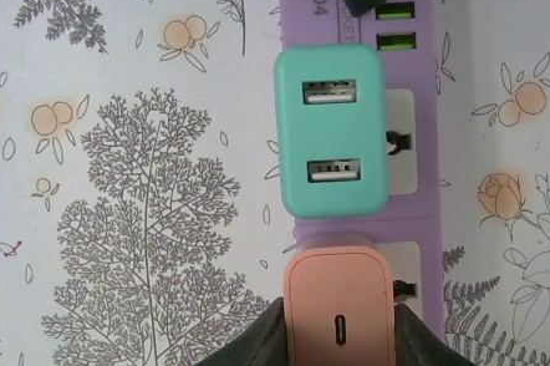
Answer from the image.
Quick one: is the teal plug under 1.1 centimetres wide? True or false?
False
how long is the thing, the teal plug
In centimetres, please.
About 4 centimetres
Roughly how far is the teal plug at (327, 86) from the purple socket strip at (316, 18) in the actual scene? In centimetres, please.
About 5 centimetres
